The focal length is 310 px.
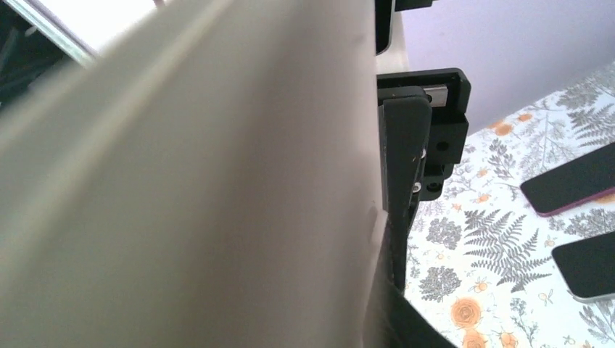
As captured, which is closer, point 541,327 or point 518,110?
point 541,327

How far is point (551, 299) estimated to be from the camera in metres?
0.36

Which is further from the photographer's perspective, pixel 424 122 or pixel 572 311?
pixel 572 311

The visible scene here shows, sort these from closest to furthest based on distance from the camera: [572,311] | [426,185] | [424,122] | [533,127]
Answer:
[424,122], [426,185], [572,311], [533,127]

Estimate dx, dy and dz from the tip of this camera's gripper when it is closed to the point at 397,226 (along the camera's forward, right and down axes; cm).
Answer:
(1.8, 3.1, -1.6)

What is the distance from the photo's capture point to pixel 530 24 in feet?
1.78

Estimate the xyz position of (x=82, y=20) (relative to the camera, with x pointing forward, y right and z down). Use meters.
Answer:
(0.642, -0.472, -0.325)

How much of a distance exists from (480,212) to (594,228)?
0.14m

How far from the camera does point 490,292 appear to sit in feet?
1.33

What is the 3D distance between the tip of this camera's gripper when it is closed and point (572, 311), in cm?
39.0

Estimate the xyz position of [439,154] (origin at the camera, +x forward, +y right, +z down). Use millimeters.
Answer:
(164, 69, -12)

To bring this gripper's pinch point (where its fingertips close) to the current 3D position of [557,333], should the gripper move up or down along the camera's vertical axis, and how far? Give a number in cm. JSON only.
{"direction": "down", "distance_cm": 13.5}

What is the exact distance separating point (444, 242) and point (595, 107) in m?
0.31

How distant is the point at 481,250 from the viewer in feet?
1.48

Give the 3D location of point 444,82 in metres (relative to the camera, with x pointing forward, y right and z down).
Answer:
(0.147, 0.065, -0.045)

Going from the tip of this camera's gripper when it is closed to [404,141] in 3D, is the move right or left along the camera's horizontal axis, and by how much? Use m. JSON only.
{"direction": "right", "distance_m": 0.036}

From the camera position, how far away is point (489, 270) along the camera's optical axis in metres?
0.42

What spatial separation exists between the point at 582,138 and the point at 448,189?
0.669 ft

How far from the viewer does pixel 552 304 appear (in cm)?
35.2

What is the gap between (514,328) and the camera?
361 mm

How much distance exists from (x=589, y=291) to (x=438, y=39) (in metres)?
0.46

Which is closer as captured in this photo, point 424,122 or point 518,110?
point 424,122

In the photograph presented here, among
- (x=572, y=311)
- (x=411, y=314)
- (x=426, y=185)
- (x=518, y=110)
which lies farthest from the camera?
(x=518, y=110)

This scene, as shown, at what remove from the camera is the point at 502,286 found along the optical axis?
399 mm

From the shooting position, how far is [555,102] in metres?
0.54

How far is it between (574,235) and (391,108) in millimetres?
407

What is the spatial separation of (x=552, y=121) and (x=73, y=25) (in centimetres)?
94.3
